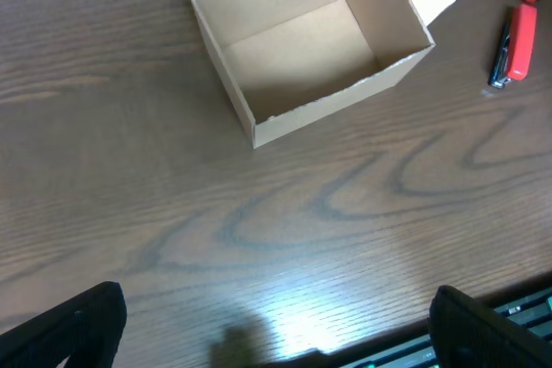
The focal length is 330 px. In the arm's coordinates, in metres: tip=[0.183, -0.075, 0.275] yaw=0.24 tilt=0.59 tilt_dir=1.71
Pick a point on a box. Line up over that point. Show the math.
Box: at (308, 55)
Spot straight below the gripper: (257, 247)
Error right in the image ~ 0.059 m
Error up in the image ~ 0.233 m
Image right, in the arm's axes = (cos(yaw), sin(yaw)) = (cos(0.24), sin(0.24)) = (0.971, 0.238)
Image up, in the arm's axes = (-sin(yaw), cos(yaw)) = (-0.238, 0.971)
Move = error right * image right + error up * image up = 0.059 * (0.971, 0.238) + 0.233 * (-0.238, 0.971) = (0.002, 0.240) m
Target = tip + move = (0.183, -0.075) + (0.002, 0.240) = (0.185, 0.165) m
Length of the move = sqrt(0.002**2 + 0.240**2) = 0.240 m
Lined up to begin with (within 0.02 m)? 0.240 >= 0.02, so no
